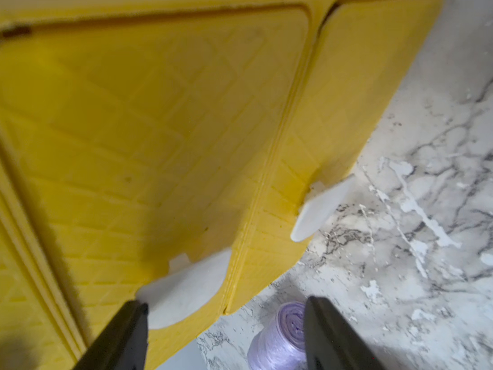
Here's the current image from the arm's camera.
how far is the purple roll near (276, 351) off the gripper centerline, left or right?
Right 47 mm.
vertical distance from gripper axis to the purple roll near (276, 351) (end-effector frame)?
Down 161 mm.
